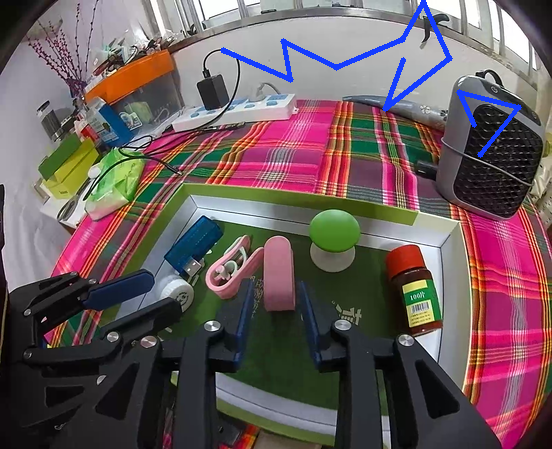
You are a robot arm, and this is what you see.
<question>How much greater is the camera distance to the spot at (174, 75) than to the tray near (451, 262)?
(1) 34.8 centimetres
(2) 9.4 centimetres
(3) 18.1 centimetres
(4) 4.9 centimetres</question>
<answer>(1) 34.8 centimetres</answer>
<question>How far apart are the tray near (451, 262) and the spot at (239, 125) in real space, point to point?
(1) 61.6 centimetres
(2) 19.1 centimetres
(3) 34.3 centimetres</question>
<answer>(3) 34.3 centimetres</answer>
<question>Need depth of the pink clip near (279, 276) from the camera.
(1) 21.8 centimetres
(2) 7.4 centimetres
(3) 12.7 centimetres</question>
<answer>(3) 12.7 centimetres</answer>
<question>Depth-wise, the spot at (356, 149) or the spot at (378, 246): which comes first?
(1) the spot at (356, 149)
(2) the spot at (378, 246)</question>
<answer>(2) the spot at (378, 246)</answer>
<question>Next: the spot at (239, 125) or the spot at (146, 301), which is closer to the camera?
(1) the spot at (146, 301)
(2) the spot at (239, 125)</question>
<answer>(1) the spot at (146, 301)</answer>
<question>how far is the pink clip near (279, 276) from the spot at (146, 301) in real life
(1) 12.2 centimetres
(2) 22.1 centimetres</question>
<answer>(1) 12.2 centimetres</answer>
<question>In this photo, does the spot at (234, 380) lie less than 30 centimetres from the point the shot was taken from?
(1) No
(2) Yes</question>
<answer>(2) Yes</answer>
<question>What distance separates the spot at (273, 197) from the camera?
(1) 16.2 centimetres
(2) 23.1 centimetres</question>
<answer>(1) 16.2 centimetres</answer>
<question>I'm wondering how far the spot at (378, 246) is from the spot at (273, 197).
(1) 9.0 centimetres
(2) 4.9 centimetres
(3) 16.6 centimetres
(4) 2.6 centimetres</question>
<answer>(1) 9.0 centimetres</answer>
